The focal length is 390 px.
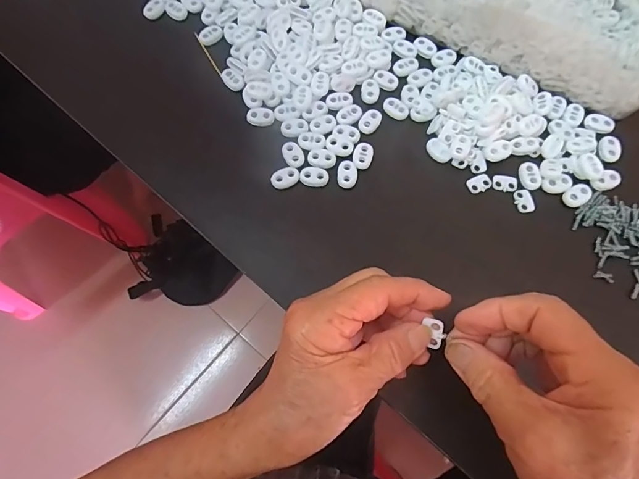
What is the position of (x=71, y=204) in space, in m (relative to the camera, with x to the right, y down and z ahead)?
(-0.522, -0.073, 0.823)

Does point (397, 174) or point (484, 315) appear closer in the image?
point (484, 315)

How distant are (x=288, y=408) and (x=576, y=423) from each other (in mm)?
126

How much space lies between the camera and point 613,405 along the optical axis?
0.503ft

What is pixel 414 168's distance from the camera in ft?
1.03

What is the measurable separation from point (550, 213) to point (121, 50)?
623 mm

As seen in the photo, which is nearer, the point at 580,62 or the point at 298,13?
the point at 580,62

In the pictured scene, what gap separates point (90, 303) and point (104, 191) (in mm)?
394

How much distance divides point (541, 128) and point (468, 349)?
20.7 centimetres

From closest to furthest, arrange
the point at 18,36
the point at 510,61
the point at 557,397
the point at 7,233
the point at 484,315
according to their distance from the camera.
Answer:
1. the point at 557,397
2. the point at 484,315
3. the point at 510,61
4. the point at 18,36
5. the point at 7,233

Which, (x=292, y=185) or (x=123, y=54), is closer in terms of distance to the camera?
(x=292, y=185)

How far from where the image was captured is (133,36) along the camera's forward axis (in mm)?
600

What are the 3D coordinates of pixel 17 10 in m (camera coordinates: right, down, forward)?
(-0.338, -0.257, 0.437)

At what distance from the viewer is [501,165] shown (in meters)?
0.31

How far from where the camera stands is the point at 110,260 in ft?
3.42

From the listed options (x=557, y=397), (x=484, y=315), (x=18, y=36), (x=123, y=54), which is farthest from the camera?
(x=123, y=54)

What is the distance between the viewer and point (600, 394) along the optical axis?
157mm

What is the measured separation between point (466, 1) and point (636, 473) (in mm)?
337

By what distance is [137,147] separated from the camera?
72.9cm

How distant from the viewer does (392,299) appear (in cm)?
20.3

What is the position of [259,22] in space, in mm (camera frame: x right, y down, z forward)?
(-54, -194, 350)

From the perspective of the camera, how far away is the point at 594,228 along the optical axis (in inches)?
11.62

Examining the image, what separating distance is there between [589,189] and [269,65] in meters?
0.28
